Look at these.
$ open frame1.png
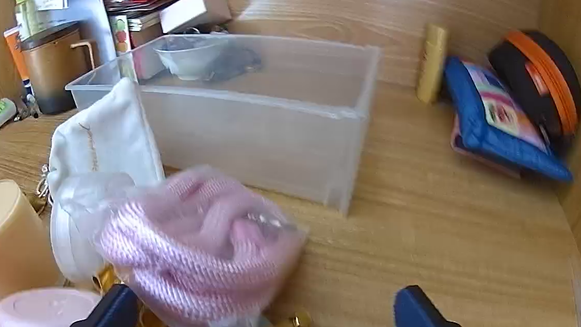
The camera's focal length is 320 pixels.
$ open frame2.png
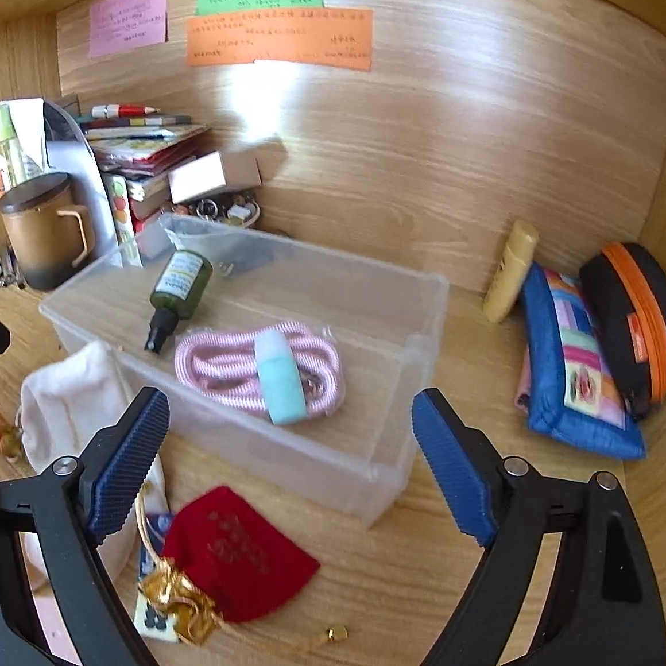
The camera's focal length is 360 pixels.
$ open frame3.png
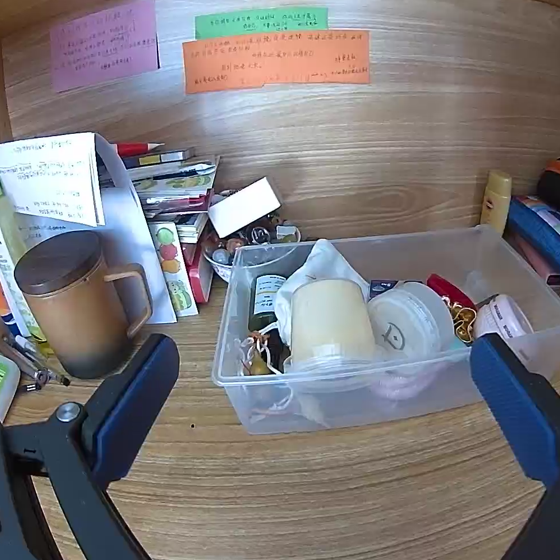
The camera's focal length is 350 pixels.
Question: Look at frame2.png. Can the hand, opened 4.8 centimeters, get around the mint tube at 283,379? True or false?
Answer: True

